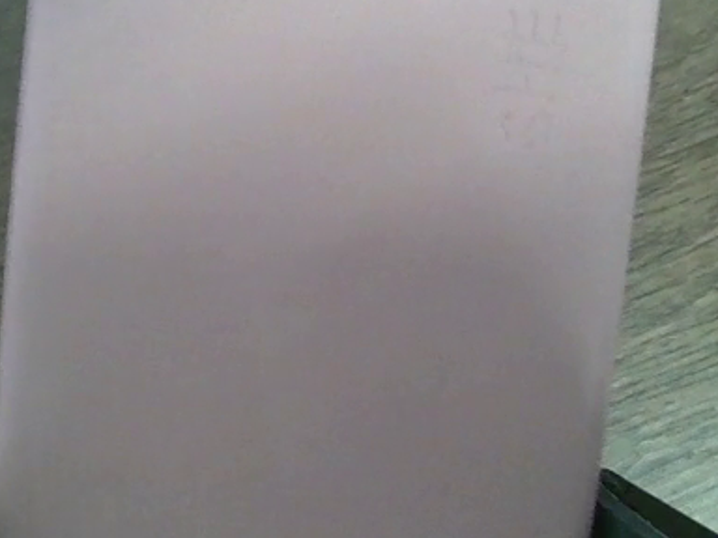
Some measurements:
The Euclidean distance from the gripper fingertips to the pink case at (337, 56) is 0.06 m.
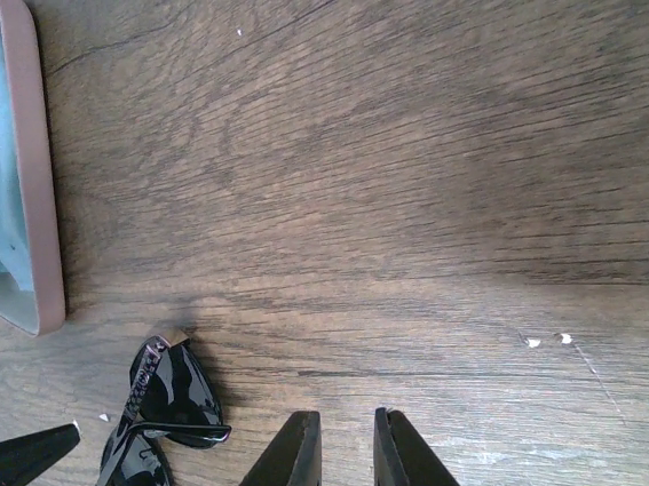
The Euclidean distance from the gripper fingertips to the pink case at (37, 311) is 0.20 m.
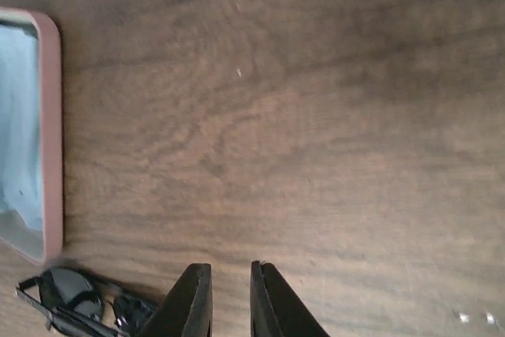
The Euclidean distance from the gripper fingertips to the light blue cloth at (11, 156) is 0.21 m.
